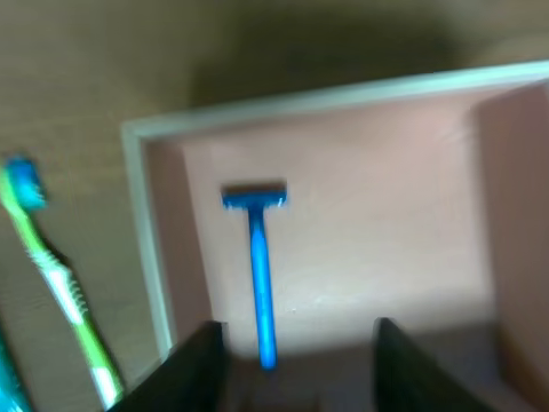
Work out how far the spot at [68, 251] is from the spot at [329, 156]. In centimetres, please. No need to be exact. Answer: 18
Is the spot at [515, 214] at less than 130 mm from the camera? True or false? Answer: False
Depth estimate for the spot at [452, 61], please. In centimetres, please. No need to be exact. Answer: 24
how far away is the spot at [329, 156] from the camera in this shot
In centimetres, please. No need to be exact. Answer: 24
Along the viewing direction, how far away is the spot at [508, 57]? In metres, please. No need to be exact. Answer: 0.24
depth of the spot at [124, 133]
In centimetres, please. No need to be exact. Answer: 24
